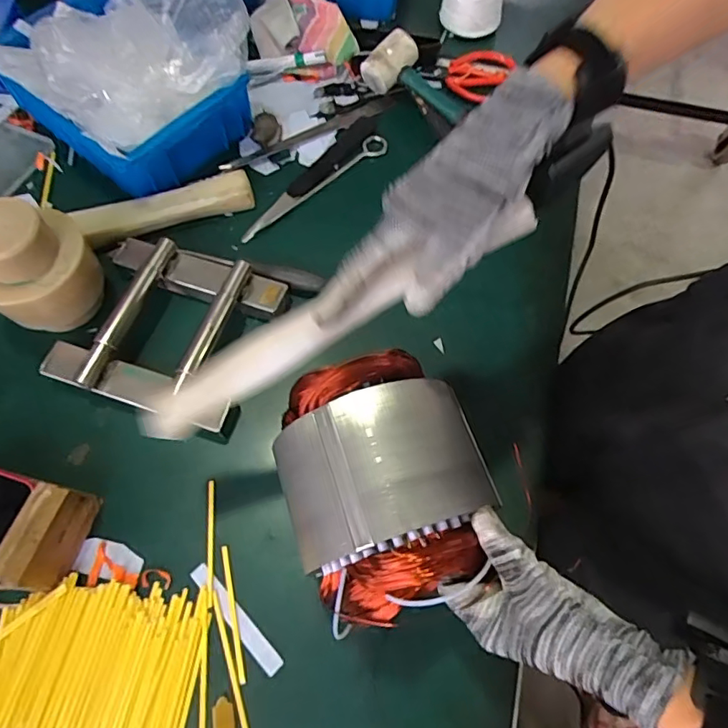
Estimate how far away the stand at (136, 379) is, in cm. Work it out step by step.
Edges: (40, 373), (288, 286)
True size: about 27.6 cm
Size in the image = sqrt((288 - 40)^2 + (373 - 286)^2) = 263 px
Focal length: about 520 px
Distance = focal length * true size / size in the image = 520 * 27.6 / 263 = 54.6 cm
